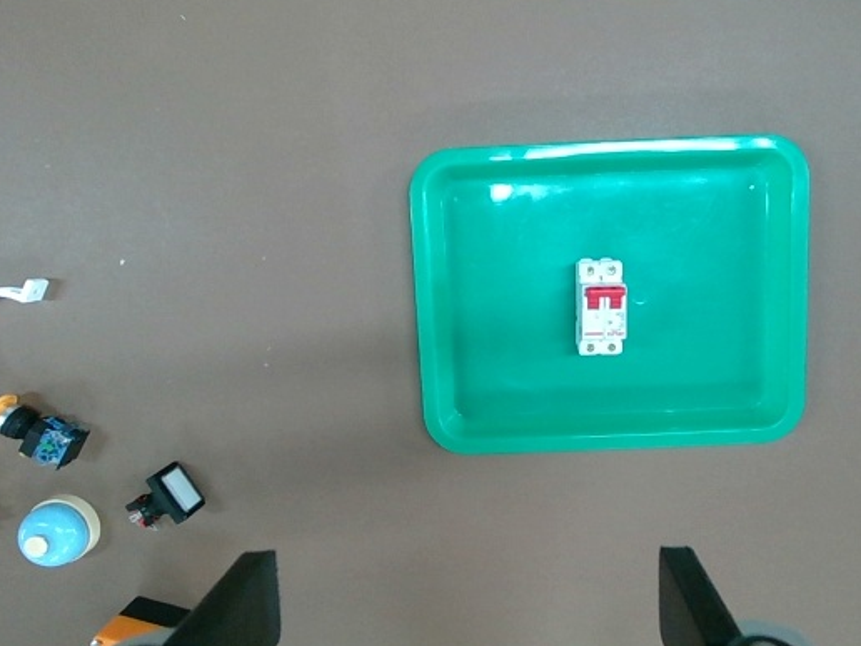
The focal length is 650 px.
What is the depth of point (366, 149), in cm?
56.0
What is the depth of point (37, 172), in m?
0.569
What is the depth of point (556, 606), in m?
0.619
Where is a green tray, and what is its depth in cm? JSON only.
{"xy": [701, 217], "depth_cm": 56.2}
